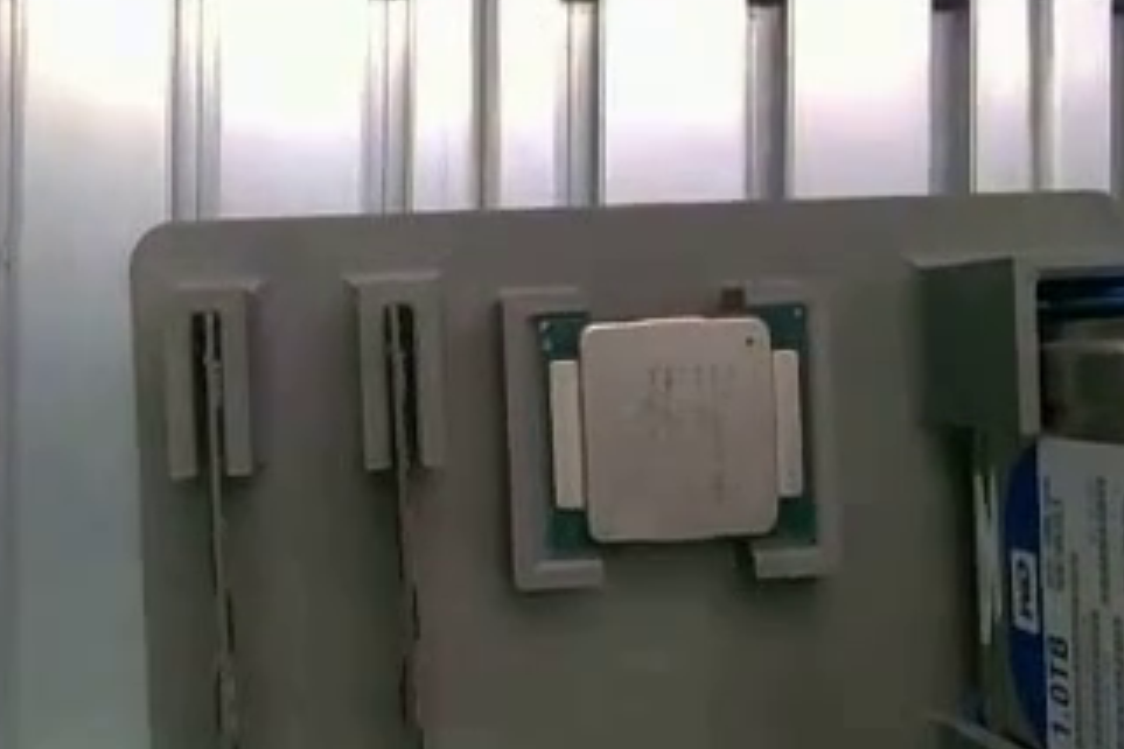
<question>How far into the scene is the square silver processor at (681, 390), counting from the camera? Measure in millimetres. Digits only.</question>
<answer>266</answer>
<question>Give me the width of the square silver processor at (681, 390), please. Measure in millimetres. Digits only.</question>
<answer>37</answer>
